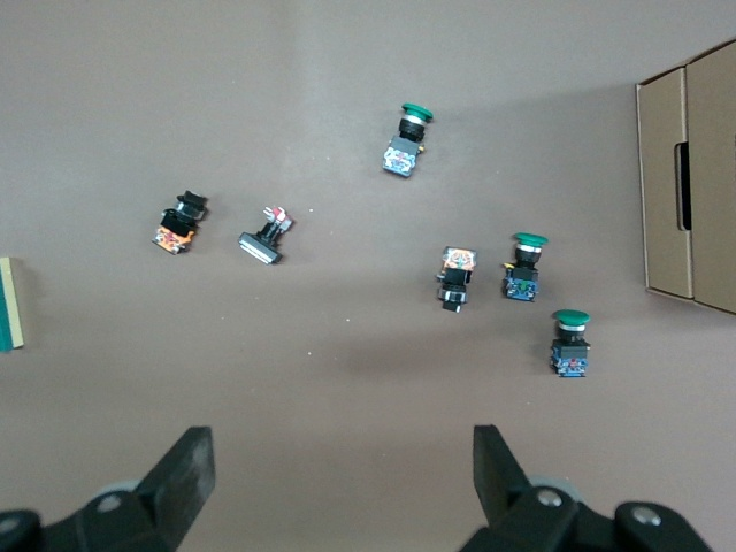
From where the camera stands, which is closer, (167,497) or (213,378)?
(167,497)

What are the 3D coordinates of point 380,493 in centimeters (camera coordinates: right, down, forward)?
(1.2, 29.5, 60.3)

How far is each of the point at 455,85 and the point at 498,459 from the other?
1.602 ft

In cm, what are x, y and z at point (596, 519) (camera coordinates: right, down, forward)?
(5.3, 5.7, 10.4)

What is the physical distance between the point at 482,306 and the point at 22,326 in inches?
24.08

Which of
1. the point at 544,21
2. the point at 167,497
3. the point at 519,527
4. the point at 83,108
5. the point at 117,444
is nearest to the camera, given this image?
the point at 519,527

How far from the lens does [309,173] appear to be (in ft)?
1.786

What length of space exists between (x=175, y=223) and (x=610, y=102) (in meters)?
0.533

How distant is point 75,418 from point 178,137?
41.2 centimetres

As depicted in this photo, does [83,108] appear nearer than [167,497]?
No

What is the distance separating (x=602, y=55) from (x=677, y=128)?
12.8 centimetres

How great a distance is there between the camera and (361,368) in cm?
57.8

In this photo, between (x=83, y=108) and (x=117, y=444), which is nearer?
(x=83, y=108)

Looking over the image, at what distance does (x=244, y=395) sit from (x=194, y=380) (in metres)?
0.070

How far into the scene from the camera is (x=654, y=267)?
0.521 metres

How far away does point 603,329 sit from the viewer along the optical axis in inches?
21.80

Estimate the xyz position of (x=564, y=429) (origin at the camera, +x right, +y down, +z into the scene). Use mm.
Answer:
(251, 198, 575)

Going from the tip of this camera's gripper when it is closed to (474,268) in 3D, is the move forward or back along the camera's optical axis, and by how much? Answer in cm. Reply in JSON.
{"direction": "forward", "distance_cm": 38.7}

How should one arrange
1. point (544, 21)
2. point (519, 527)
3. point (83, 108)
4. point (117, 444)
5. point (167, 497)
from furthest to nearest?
point (117, 444)
point (83, 108)
point (544, 21)
point (167, 497)
point (519, 527)

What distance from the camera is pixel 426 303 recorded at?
22.07 inches

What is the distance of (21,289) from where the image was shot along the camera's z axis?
0.587m

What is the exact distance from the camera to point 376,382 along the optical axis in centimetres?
58.0

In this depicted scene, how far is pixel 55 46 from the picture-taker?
0.538 m

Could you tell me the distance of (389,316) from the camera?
56.6 centimetres

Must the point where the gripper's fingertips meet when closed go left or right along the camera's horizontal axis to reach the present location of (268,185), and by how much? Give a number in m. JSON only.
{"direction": "left", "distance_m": 0.116}

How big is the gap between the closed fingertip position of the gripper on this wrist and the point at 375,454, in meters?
0.467

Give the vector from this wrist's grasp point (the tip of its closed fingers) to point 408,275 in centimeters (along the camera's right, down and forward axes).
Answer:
(5.8, -6.3, 39.3)
